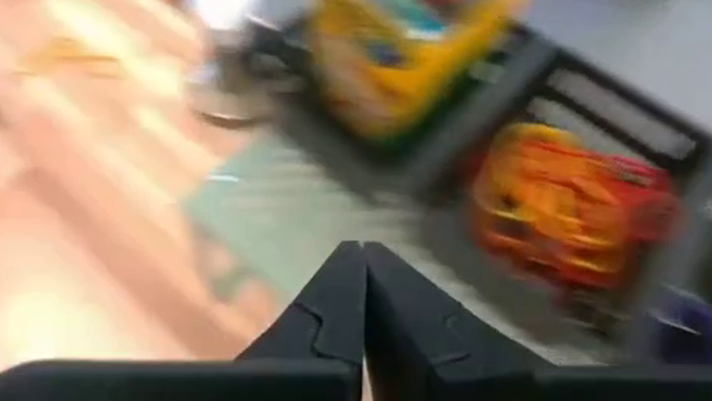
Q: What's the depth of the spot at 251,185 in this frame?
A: 0.283 m
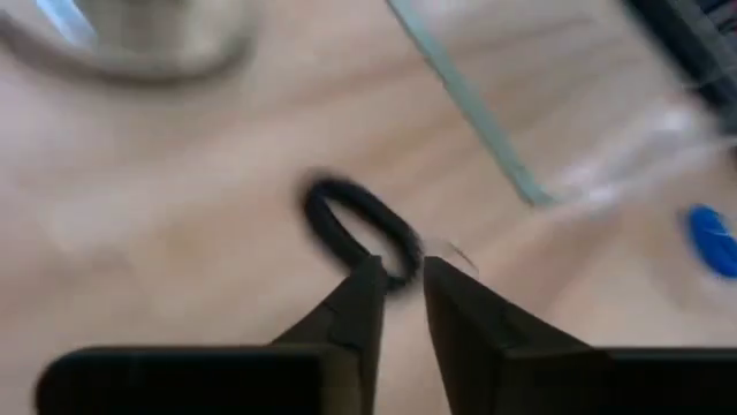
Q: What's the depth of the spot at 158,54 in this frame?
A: 0.129 m
